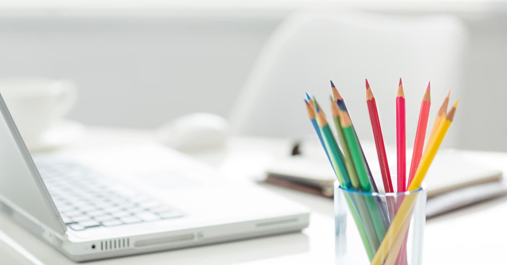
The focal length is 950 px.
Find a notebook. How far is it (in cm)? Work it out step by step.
Pixel: (437, 179)
Endpoints: (266, 171), (506, 185)
Span in pixels = √((506 - 266)² + (185 - 171)²) = 240 px
Actual span ≈ 27.1 cm
Distance from the camera = focal length × actual span / span in pixels = 950 × 27.1 / 240 = 107.3 cm
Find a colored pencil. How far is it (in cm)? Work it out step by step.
Pixel: (345, 182)
Endpoints: (313, 101), (372, 255)
Span in pixels = √((372 - 313)² + (255 - 101)²) = 165 px
Actual span ≈ 12.4 cm
Distance from the camera = focal length × actual span / span in pixels = 950 × 12.4 / 165 = 71.4 cm
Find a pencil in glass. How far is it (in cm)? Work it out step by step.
Pixel: (362, 173)
Endpoints: (340, 110), (382, 237)
Span in pixels = √((382 - 340)² + (237 - 110)²) = 134 px
Actual span ≈ 9.9 cm
Distance from the camera = focal length × actual span / span in pixels = 950 × 9.9 / 134 = 70.2 cm
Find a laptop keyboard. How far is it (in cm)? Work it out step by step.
Pixel: (98, 199)
Endpoints: (44, 182), (181, 216)
Span in pixels = √((181 - 44)² + (216 - 182)²) = 141 px
Actual span ≈ 14.1 cm
Distance from the camera = focal length × actual span / span in pixels = 950 × 14.1 / 141 = 95.0 cm
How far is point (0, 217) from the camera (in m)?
0.98
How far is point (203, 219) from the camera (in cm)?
88.9
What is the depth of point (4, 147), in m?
0.83
